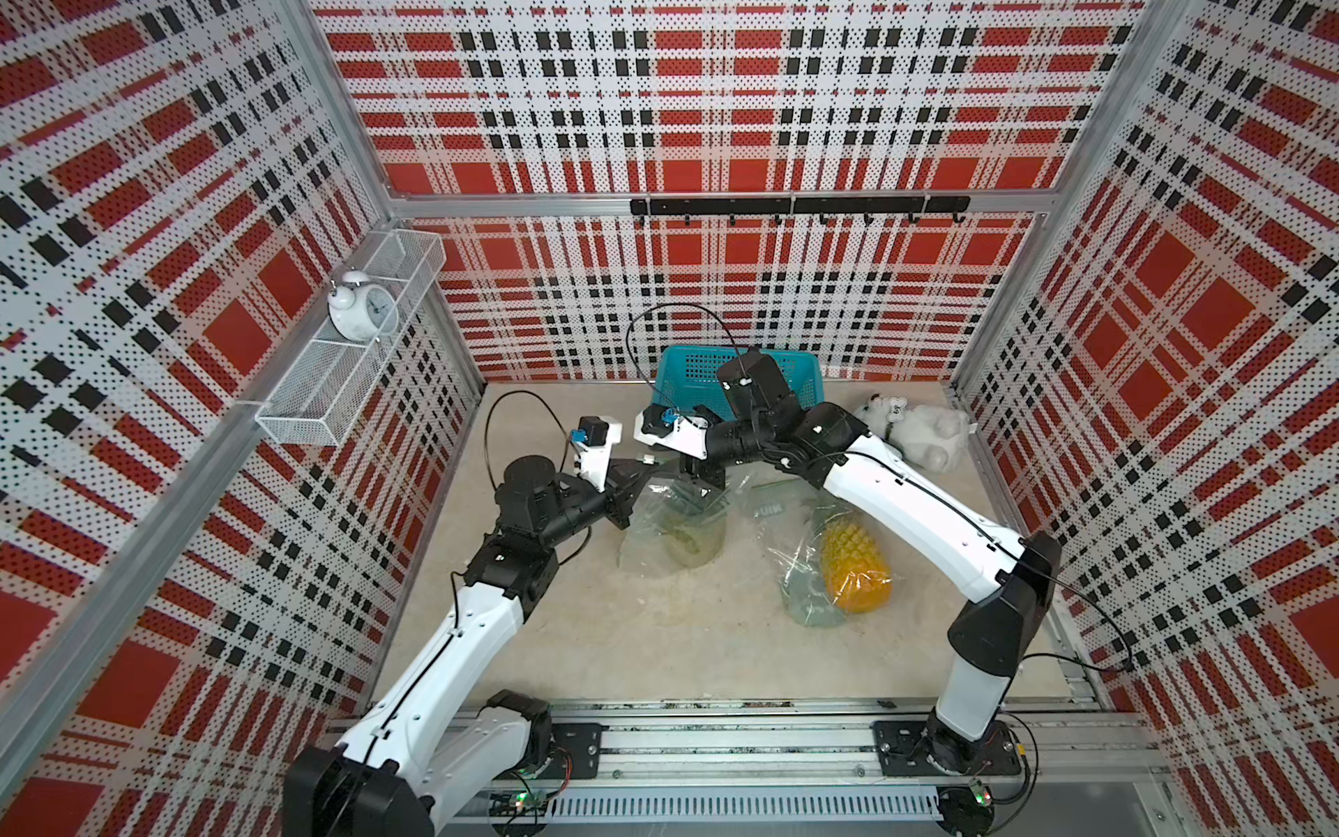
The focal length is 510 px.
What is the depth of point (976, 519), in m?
0.478
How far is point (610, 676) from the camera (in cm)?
82.5
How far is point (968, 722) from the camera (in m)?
0.615
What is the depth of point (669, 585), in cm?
92.1
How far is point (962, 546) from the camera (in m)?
0.463
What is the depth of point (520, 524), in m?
0.569
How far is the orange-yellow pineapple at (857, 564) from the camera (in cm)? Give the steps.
Endpoints: (841, 517), (873, 612)
Actual span ≈ 16.2 cm
Span in the image = √((873 - 841)² + (612 - 517)²) = 100 px
Distance = focal length · actual span / span in the image = 510 · 16.2 / 100 = 82.6 cm
